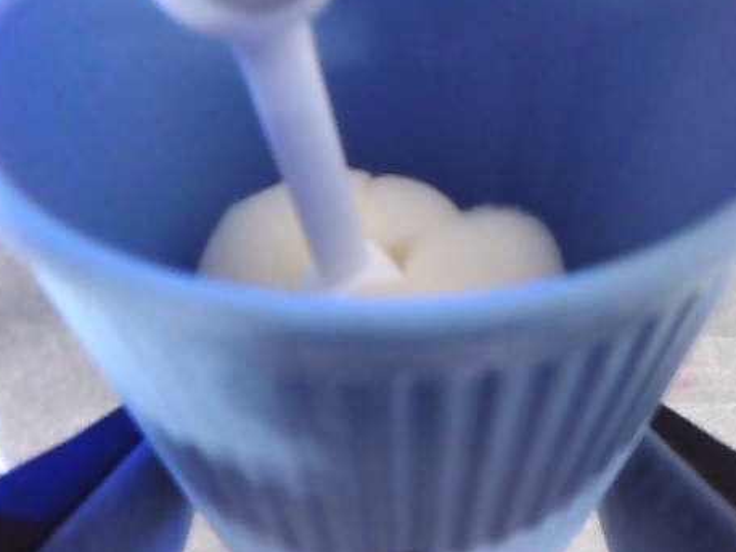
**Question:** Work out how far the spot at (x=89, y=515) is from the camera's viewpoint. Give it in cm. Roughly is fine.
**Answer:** approximately 8 cm

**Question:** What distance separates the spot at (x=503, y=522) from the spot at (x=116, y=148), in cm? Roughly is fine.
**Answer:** approximately 6 cm

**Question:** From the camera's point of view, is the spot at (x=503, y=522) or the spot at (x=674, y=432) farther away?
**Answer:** the spot at (x=674, y=432)

